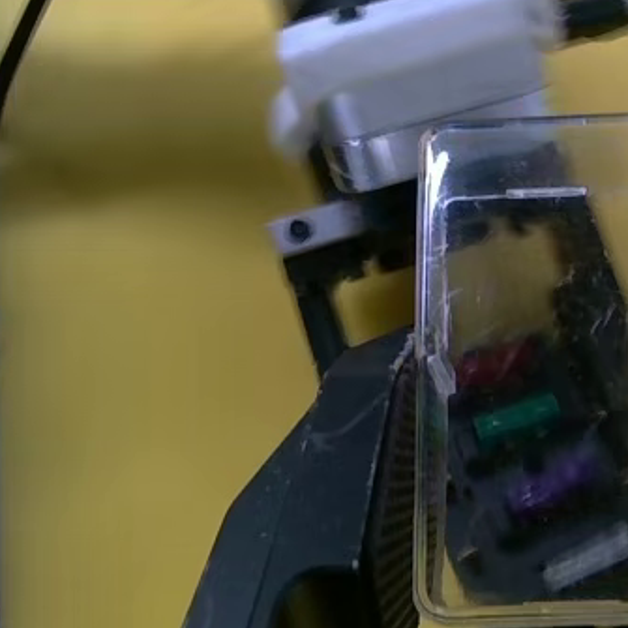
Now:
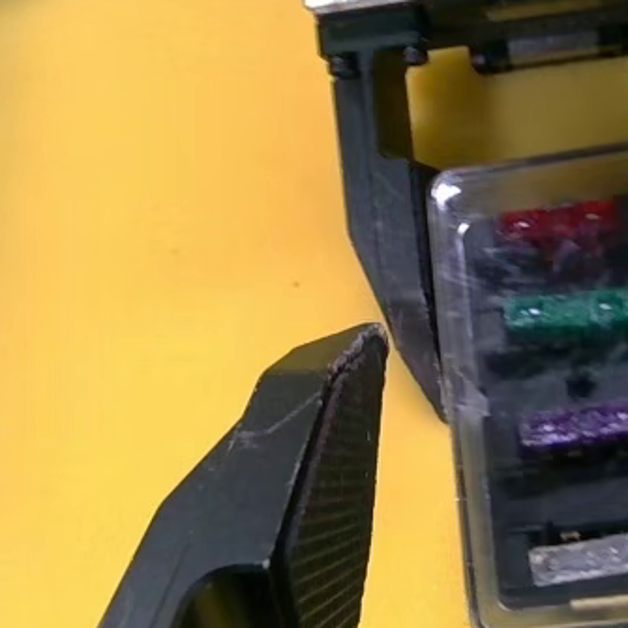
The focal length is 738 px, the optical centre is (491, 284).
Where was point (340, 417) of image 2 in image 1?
on the gripper
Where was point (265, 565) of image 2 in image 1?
on the gripper
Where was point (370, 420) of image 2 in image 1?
on the gripper
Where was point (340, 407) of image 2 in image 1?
on the gripper
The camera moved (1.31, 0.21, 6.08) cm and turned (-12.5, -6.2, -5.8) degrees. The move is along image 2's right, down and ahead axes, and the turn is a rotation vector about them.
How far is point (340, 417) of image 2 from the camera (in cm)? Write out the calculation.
Same point in image 1: it moves with the camera, so can't triangulate
Estimated depth: about 7.6 cm
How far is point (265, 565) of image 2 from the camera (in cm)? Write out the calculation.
Same point in image 1: it moves with the camera, so can't triangulate
Estimated depth: about 5.9 cm
